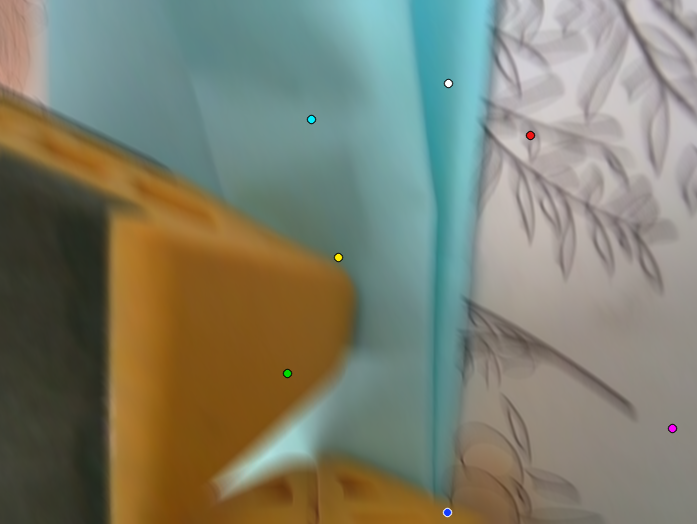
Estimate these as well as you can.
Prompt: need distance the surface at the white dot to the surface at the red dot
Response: around 1.3cm

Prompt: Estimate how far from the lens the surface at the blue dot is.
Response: around 7.2cm

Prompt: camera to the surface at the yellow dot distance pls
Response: around 8.5cm

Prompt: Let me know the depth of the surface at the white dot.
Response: around 7.3cm

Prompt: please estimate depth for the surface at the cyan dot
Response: around 8.4cm

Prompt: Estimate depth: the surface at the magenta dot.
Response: around 6.4cm

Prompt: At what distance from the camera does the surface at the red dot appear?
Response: around 6.9cm

